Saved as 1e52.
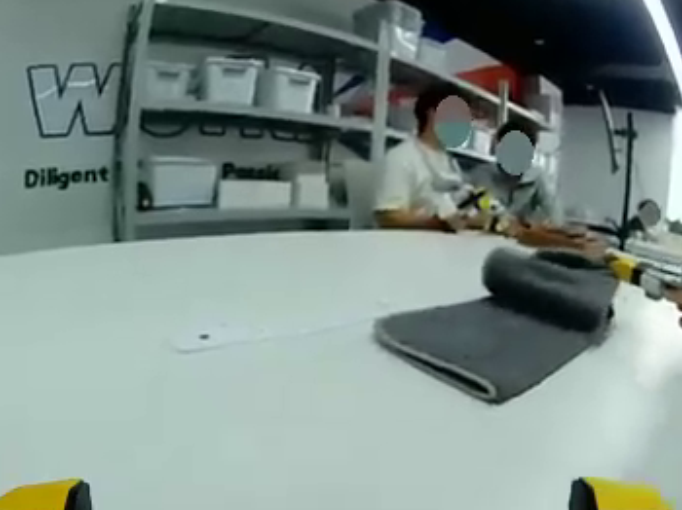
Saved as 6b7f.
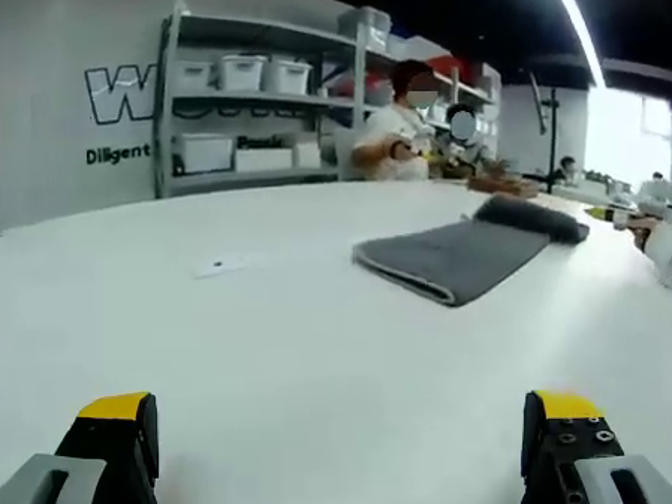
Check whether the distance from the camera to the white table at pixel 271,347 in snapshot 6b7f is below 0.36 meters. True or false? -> true
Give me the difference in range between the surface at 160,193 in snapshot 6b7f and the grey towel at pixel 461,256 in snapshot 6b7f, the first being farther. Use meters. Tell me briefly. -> 1.77 meters more distance.
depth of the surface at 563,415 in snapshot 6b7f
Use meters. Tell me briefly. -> Close to 0.07 meters.
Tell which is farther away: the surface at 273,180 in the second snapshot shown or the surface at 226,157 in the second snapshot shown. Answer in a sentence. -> That would be the surface at 273,180 in the second snapshot shown.
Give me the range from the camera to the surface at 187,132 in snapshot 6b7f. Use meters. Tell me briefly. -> Its depth is about 2.22 meters.
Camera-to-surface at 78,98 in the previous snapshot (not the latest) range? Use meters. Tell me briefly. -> 1.96 meters from the camera.
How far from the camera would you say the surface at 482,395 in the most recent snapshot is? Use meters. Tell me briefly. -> It's about 0.17 meters away.
